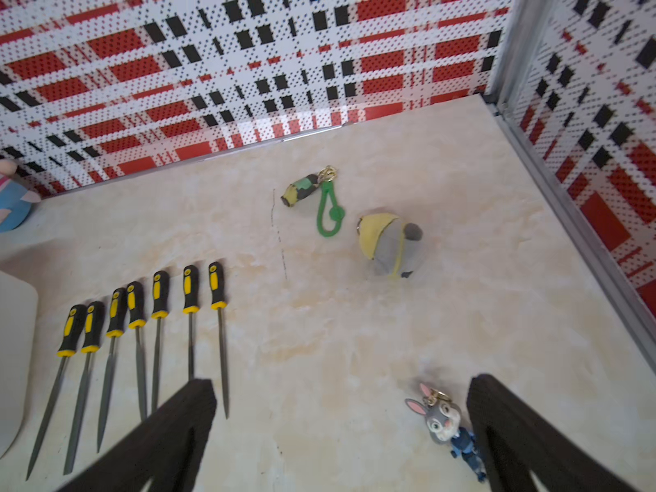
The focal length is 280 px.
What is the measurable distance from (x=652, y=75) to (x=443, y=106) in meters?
0.24

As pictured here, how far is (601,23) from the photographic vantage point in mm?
301

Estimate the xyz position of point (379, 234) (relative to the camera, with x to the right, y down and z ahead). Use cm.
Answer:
(5.8, -1.2, 30.4)

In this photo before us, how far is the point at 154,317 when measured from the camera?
0.36 m

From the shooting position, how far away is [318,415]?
28.3 cm

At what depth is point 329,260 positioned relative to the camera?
0.36 metres

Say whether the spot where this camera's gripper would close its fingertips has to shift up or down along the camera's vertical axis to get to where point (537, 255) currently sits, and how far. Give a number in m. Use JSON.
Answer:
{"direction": "up", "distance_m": 0.039}

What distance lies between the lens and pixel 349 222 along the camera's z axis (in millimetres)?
384

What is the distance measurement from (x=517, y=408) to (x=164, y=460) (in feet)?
0.31

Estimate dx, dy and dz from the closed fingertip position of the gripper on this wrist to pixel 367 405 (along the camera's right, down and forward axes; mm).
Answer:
(37, 101, 183)

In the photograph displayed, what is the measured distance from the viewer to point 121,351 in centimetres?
35.5

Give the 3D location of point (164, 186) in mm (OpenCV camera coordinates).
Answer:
(-282, -97, 484)

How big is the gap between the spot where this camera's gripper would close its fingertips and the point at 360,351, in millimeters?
218

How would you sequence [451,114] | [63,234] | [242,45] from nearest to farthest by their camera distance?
[242,45], [451,114], [63,234]

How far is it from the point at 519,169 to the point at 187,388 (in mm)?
444

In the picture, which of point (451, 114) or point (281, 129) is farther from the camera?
point (281, 129)

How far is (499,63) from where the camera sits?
1.420 ft

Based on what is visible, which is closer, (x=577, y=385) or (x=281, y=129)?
(x=577, y=385)

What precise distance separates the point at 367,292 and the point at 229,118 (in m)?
0.38

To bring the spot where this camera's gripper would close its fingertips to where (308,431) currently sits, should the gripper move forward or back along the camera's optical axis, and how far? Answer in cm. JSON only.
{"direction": "forward", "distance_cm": 18.2}

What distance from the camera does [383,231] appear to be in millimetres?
303

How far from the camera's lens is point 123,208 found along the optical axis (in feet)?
1.56

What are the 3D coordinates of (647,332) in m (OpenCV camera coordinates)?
(0.355, 0.090, 0.294)

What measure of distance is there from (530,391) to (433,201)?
0.736 ft

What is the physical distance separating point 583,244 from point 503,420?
0.41m

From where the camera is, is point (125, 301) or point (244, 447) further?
point (125, 301)

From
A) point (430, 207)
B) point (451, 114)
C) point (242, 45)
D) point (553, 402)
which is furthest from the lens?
point (451, 114)
